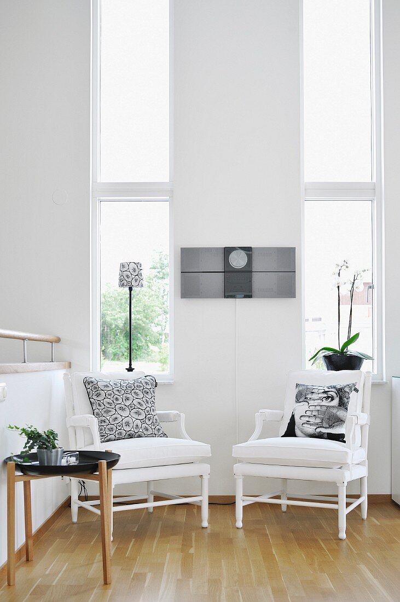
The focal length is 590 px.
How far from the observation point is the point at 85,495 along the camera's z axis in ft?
13.5

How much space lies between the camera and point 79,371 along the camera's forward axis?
4.28 m

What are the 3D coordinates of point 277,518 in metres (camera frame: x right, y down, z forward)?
(0.49, 1.38, 3.76)

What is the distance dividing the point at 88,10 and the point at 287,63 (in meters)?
1.53

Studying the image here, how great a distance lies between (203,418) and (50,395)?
1126 millimetres

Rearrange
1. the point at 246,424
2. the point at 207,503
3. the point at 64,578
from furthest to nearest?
the point at 246,424, the point at 207,503, the point at 64,578

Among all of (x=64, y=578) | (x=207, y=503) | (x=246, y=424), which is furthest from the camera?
(x=246, y=424)

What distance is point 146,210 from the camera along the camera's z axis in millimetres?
4527

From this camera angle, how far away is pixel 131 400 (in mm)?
3719

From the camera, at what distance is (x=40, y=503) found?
3.33 metres

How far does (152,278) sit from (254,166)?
1.13m

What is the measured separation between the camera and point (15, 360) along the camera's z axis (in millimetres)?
4246

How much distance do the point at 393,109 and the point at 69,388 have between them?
3.07 metres

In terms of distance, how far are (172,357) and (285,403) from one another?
0.94 m

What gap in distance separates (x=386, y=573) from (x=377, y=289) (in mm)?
2186

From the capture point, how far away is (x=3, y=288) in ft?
14.0

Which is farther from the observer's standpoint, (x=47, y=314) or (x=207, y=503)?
(x=47, y=314)

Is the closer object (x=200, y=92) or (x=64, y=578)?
(x=64, y=578)

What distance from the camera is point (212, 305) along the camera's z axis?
14.1 ft

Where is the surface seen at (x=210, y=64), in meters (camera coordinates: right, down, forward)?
(0.08, -1.76, 4.39)

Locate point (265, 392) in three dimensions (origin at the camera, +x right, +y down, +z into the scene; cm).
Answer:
(47, 66, 425)

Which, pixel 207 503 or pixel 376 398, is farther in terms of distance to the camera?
pixel 376 398

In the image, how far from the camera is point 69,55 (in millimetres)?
4387
